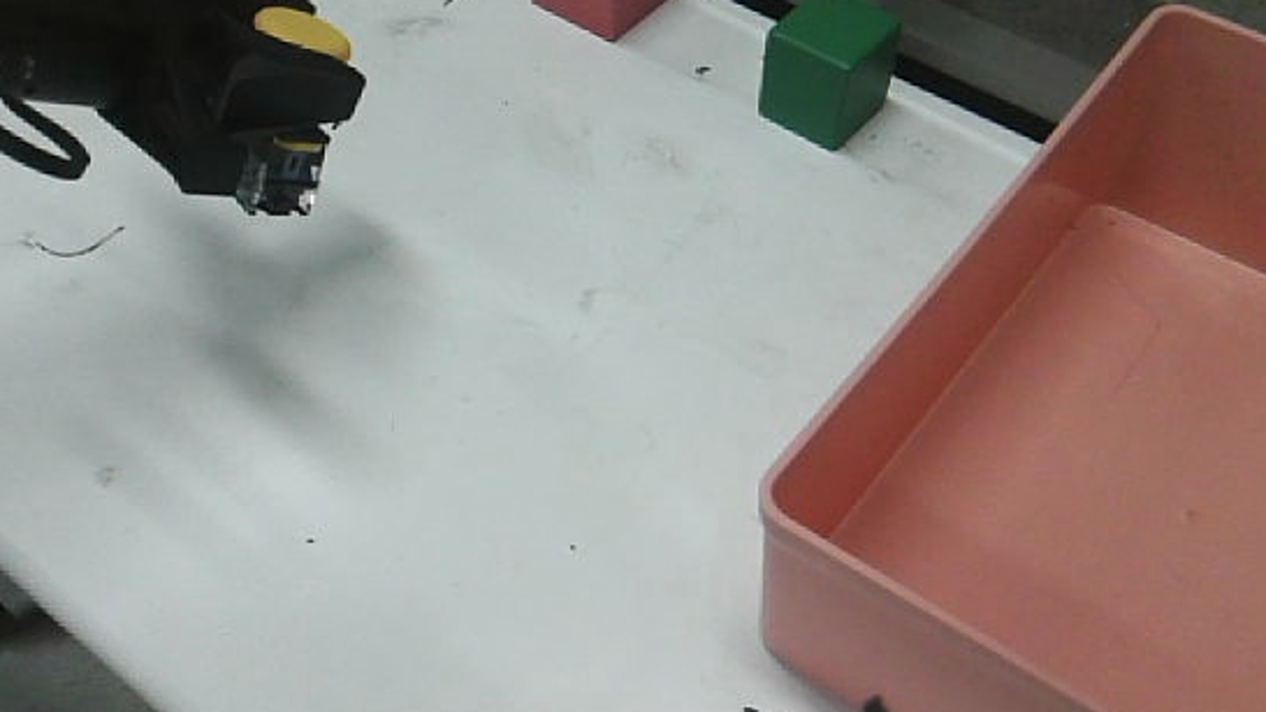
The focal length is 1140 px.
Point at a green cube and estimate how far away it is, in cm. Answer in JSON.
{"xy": [833, 54], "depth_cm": 54.1}
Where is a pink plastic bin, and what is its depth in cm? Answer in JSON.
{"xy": [1049, 525], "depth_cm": 45.7}
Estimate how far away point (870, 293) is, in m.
0.528
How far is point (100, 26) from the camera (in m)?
0.392
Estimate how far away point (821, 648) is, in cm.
39.6
